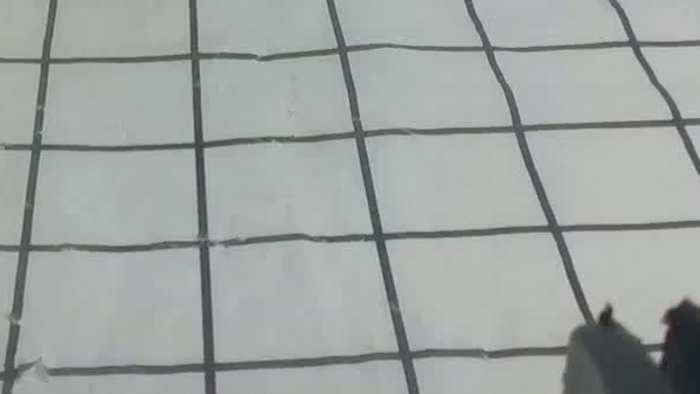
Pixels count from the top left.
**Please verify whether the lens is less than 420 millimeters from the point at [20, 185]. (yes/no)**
yes

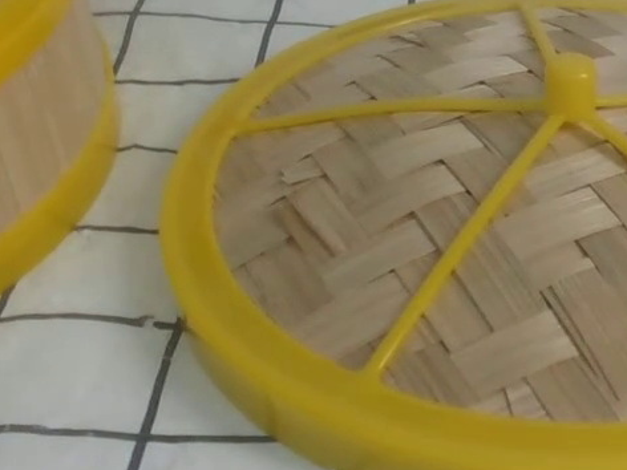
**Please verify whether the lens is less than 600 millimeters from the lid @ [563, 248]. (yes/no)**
yes

